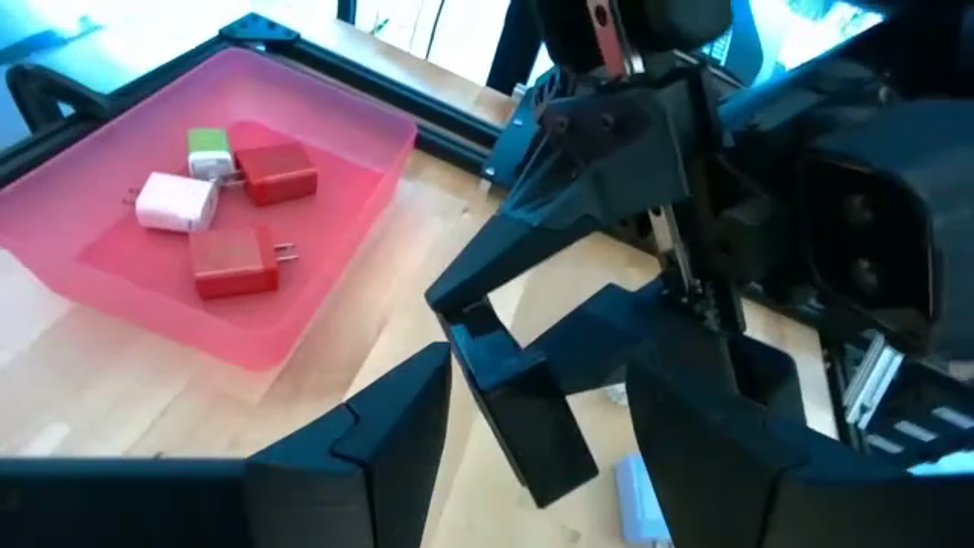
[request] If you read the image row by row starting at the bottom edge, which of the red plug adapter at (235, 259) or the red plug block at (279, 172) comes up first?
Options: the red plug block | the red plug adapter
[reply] the red plug adapter
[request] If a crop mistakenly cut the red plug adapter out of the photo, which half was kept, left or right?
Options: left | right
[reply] right
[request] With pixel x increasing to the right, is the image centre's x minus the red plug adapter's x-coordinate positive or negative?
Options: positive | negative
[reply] positive
